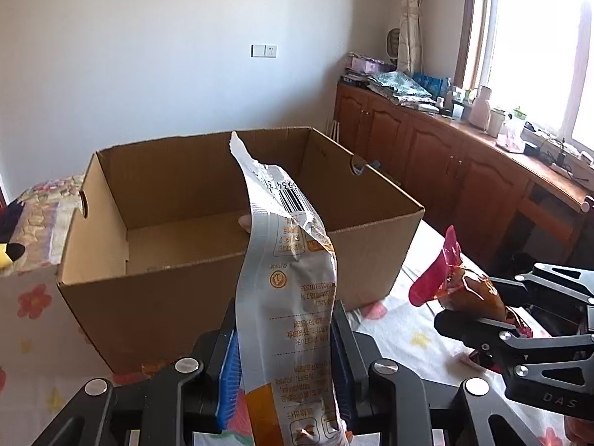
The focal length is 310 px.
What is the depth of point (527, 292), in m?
0.18
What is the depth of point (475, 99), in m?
1.13
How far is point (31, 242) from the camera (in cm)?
56.2
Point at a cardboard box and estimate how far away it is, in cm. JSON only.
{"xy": [157, 242], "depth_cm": 34.6}
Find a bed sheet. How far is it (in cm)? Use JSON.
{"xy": [33, 357], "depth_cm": 19.7}
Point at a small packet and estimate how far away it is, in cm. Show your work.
Location: (287, 278)
Endpoints: (239, 338), (329, 331)
Size in the image = sqrt((329 - 239)^2 + (338 - 331)^2) = 90 px
True size: about 2.9 cm
Depth = focal length * true size / size in the image = 310 * 2.9 / 90 = 10.0 cm
